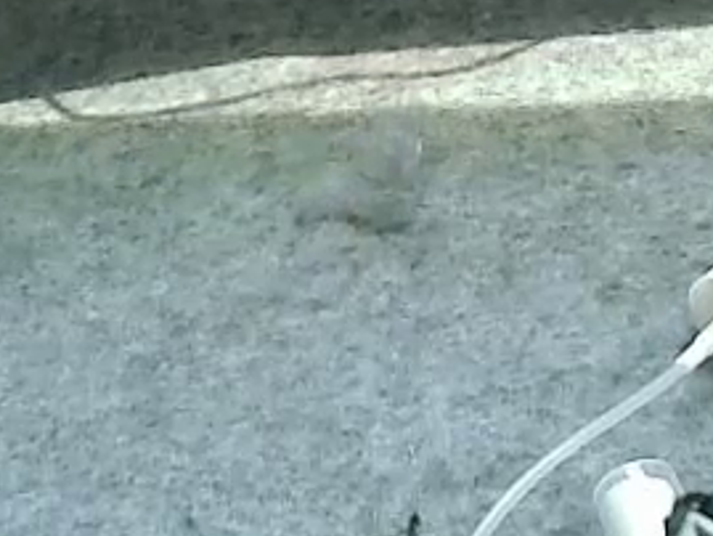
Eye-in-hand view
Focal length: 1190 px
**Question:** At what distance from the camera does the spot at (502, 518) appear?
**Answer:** 24.4 centimeters

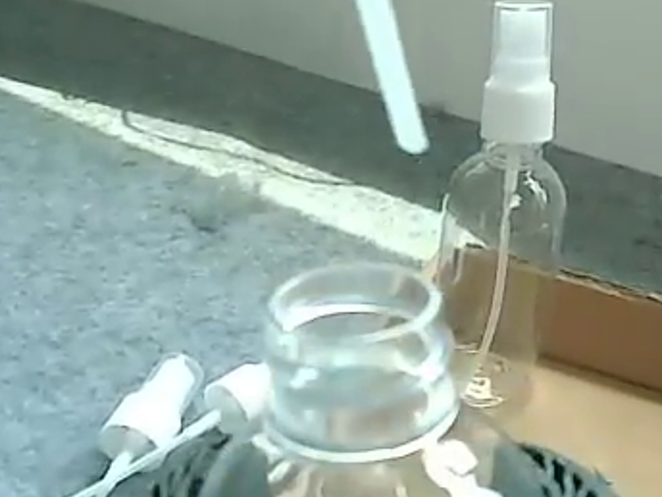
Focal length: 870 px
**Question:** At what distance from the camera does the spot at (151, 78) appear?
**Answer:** 55.7 centimeters

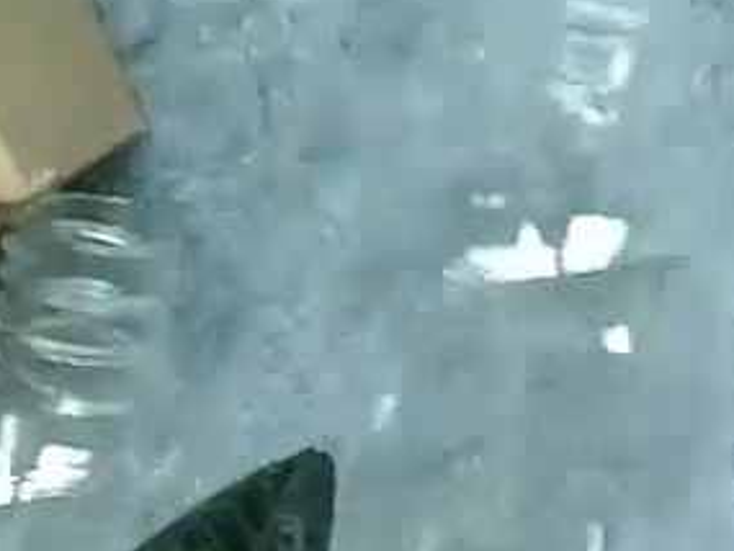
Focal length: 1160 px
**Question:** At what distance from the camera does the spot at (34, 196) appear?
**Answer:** 10.3 centimeters

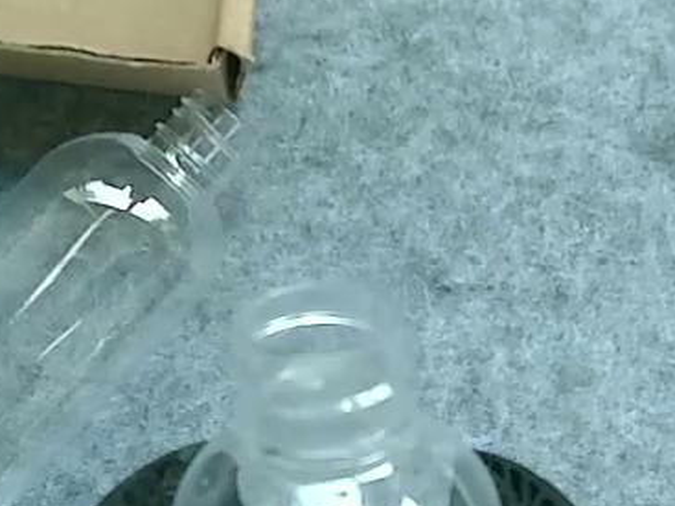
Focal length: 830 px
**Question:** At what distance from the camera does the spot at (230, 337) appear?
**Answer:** 19.4 centimeters

